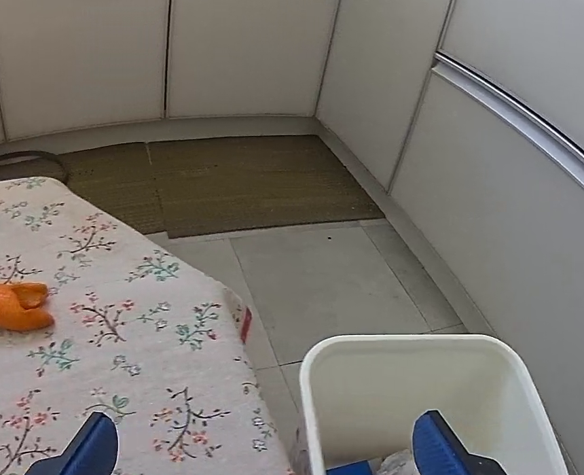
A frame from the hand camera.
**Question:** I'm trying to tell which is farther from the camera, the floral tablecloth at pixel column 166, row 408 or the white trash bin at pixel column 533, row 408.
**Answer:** The white trash bin.

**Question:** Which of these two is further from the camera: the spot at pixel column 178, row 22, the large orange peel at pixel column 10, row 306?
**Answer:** The spot at pixel column 178, row 22.

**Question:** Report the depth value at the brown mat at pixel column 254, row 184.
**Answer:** 96.9 cm.

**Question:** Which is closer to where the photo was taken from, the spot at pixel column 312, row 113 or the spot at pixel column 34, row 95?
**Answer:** The spot at pixel column 34, row 95.

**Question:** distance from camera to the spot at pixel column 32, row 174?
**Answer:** 86.8 cm.

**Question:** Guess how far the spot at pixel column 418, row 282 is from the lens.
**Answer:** 81.6 cm.

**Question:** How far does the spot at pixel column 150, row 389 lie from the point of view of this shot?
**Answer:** 26.7 cm.

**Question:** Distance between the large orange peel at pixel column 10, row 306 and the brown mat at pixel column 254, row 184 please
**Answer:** 72.8 cm.

